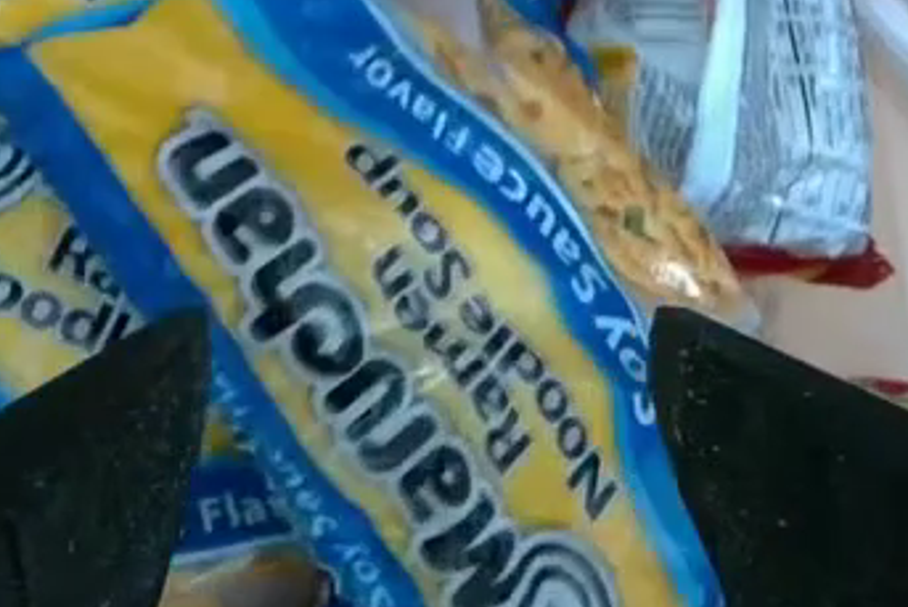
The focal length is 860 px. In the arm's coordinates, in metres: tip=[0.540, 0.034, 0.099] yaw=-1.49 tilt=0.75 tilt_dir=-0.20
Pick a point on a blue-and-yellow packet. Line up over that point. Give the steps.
Blue-and-yellow packet: at (393, 311)
Going straight down, the gripper lands at: (378, 365)
Error right in the picture ≈ 0.002 m
Error up in the picture ≈ 0.009 m
Picture right, in the arm's axes = (cos(yaw), sin(yaw)) = (cos(-1.49), sin(-1.49)) = (0.081, -0.997)
Picture up, in the arm's axes = (-sin(yaw), cos(yaw)) = (0.997, 0.081)
Move = error right × picture right + error up × picture up = 0.002 × (0.081, -0.997) + 0.009 × (0.997, 0.081) = (0.009, -0.001) m
Target = tip + move = (0.540, 0.034) + (0.009, -0.001) = (0.549, 0.033) m
Distance to move = √(0.009² + (-0.001)²) = 0.009 m
Lined up to begin with (within 0.02 m)? 0.009 < 0.02, so yes
